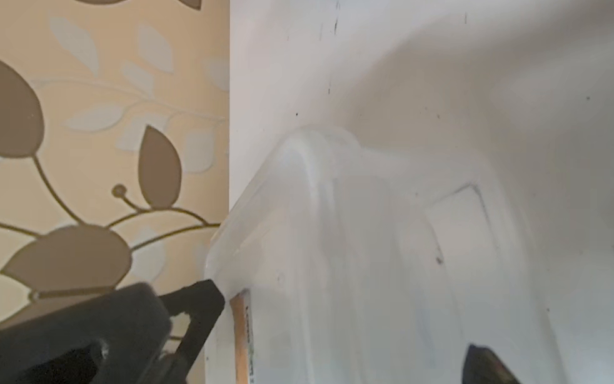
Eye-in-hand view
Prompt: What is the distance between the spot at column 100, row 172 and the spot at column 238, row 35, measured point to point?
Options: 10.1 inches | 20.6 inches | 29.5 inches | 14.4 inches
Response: 10.1 inches

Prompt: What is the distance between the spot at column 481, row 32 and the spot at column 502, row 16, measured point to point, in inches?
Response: 0.4 inches

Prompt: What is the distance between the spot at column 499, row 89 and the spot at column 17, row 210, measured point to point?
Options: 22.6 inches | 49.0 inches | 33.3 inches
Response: 22.6 inches

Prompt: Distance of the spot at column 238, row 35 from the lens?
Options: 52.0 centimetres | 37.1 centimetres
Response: 52.0 centimetres

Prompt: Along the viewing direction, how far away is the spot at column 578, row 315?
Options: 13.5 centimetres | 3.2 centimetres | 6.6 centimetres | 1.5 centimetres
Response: 13.5 centimetres

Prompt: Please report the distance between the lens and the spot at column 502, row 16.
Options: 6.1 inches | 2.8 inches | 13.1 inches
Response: 6.1 inches

